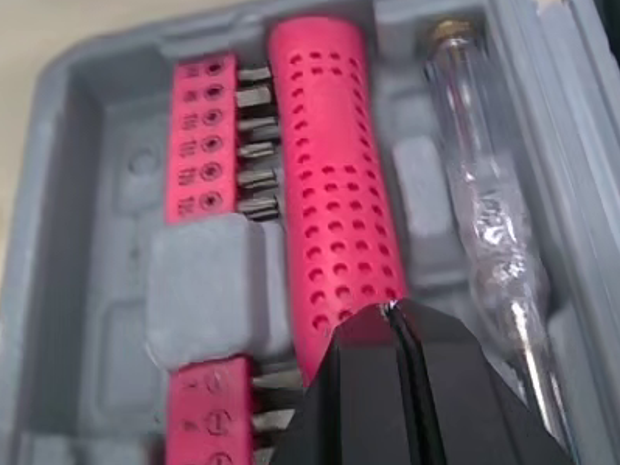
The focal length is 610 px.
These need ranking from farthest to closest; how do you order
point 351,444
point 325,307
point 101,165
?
point 101,165 → point 325,307 → point 351,444

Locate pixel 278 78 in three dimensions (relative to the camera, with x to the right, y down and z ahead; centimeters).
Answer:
(-0.7, -3.6, 14.5)

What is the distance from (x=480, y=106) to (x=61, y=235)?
97mm

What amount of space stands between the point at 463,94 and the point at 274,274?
0.06 meters

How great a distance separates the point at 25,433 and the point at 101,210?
0.06 meters

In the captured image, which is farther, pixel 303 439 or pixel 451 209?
pixel 451 209

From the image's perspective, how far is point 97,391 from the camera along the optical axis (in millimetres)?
129

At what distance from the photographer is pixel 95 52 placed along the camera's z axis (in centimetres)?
15.9

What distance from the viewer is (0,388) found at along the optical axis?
0.12 m

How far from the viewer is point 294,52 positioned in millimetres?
145

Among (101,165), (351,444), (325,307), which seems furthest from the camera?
(101,165)

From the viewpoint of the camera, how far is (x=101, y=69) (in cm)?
16.0

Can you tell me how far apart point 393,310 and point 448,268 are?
2.6cm

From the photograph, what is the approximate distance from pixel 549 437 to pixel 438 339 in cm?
2.2

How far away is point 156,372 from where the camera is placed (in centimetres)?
13.0

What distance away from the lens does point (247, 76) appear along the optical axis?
0.498 ft

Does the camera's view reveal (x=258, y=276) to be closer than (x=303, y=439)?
No

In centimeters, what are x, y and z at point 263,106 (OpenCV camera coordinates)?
(-1.1, -3.0, 14.8)

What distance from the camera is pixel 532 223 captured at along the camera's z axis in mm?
117

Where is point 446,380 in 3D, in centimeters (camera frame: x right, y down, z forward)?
(1.6, 1.8, 7.1)

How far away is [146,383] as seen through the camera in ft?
0.42

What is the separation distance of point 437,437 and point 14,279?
101 millimetres

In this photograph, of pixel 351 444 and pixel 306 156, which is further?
pixel 306 156
